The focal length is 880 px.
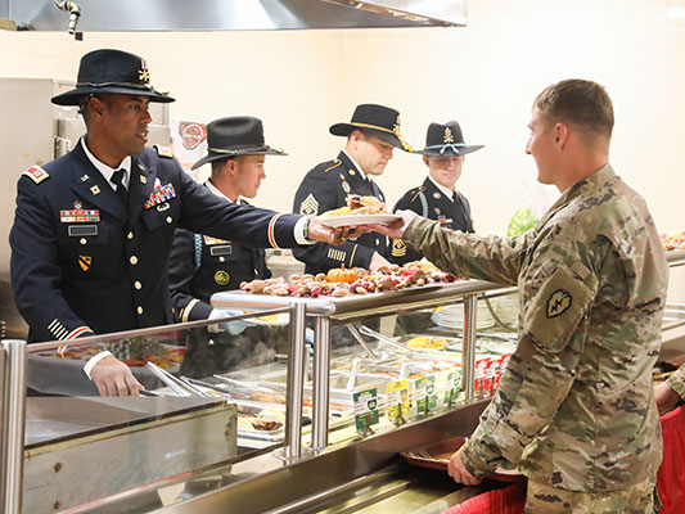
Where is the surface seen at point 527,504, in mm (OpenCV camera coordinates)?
(454, 606, 2159)

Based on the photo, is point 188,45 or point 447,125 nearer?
point 447,125

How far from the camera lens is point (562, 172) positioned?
2120 millimetres

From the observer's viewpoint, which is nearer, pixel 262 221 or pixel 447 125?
pixel 262 221

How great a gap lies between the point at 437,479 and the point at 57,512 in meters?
1.12

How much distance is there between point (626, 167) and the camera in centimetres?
742

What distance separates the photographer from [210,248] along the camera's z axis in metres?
3.38

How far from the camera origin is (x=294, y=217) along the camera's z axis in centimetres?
280

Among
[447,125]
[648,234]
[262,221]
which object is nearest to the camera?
[648,234]

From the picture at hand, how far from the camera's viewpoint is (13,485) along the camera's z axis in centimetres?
149

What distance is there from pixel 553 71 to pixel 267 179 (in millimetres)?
2691

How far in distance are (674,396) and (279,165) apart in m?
5.38

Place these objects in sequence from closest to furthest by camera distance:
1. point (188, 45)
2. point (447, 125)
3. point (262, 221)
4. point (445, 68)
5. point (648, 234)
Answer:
point (648, 234)
point (262, 221)
point (447, 125)
point (188, 45)
point (445, 68)

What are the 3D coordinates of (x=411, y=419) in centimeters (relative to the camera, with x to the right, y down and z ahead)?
(20, 47, 254)

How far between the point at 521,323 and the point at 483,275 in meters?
0.36

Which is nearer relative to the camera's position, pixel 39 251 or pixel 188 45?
pixel 39 251

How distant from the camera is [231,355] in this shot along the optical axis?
76.3 inches

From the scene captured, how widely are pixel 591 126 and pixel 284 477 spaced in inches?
43.1

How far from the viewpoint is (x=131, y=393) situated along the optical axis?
169cm

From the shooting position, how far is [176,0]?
3016mm

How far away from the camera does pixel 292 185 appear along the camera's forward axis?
26.7ft

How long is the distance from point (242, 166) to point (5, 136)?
4.09ft

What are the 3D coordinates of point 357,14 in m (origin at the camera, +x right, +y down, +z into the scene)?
(0.05, -0.80, 2.90)
